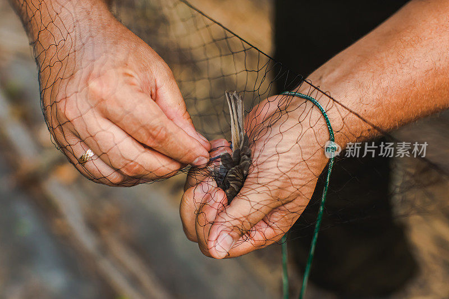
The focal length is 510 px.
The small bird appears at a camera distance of 0.44 m.
